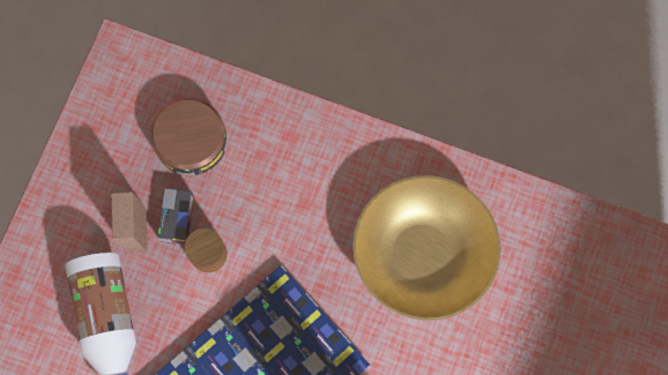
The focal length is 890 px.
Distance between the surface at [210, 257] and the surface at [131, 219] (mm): 96 millimeters
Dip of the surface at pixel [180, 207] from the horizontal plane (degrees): 0°
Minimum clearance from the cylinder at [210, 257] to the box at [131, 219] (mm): 48 millimeters
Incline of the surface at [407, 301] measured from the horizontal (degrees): 48°
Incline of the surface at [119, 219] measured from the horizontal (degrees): 0°
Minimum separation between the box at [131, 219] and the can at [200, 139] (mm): 53 millimeters
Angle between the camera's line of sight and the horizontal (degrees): 76°
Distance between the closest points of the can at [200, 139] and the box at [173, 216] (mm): 22 millimeters
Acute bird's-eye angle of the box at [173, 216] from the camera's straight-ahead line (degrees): 2°
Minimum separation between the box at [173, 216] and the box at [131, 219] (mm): 16 millimeters
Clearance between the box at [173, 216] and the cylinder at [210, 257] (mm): 5 millimeters
